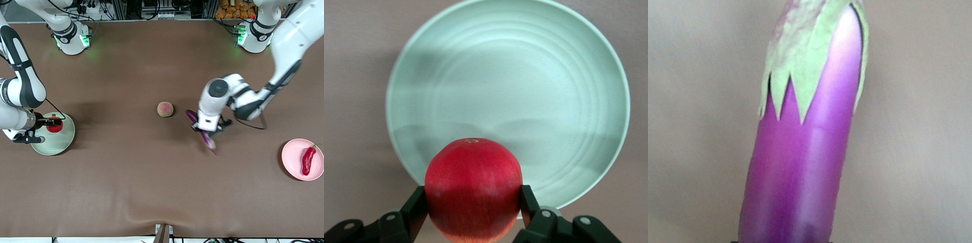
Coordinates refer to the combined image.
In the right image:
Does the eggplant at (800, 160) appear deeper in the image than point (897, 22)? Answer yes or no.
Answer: no
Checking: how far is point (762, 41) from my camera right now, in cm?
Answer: 19.6 cm
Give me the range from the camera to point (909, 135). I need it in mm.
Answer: 202 mm
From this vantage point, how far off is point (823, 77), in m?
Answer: 0.114 m
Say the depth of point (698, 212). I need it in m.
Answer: 0.197 m
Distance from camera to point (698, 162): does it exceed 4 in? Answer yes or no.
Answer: yes
